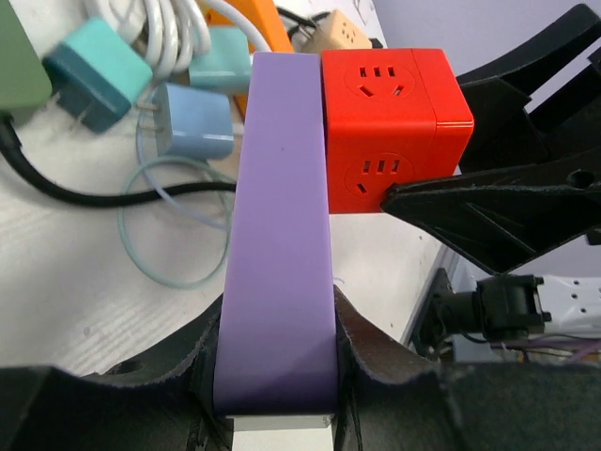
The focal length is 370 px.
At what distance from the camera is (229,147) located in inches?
9.45

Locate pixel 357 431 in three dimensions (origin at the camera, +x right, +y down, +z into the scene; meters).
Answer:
(0.010, 0.040, 0.071)

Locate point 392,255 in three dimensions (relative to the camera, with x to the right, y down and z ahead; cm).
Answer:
(12.0, 3.7, 50.8)

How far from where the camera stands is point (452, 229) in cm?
18.7

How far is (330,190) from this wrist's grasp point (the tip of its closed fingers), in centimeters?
5.1

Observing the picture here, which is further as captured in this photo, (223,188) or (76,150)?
(223,188)

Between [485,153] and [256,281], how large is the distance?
187mm

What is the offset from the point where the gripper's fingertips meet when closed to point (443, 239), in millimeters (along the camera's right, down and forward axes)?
(79, -19, 41)

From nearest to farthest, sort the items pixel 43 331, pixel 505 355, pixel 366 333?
pixel 366 333, pixel 43 331, pixel 505 355

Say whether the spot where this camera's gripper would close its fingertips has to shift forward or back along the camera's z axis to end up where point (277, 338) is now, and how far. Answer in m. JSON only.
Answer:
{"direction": "back", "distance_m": 0.053}

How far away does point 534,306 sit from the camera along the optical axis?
463 millimetres

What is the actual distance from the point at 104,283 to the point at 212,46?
16.4 centimetres

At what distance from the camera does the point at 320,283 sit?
10.6cm

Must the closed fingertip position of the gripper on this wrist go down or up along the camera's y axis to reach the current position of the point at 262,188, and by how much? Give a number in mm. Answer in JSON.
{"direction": "up", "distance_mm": 38}

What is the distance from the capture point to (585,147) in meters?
0.18

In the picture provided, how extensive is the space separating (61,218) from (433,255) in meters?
0.59

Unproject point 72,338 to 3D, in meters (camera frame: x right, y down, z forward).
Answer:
(-0.112, 0.053, 0.174)

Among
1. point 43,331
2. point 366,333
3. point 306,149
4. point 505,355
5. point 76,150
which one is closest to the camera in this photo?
point 366,333

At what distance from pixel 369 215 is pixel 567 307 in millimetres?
269

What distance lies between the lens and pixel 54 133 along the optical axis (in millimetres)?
185

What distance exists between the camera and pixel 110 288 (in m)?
0.19

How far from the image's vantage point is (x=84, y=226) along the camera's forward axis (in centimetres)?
18.8

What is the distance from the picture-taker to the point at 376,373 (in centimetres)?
6.1

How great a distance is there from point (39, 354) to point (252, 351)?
0.13 metres

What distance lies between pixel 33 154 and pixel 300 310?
16.2 cm

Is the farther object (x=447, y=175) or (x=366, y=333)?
(x=447, y=175)
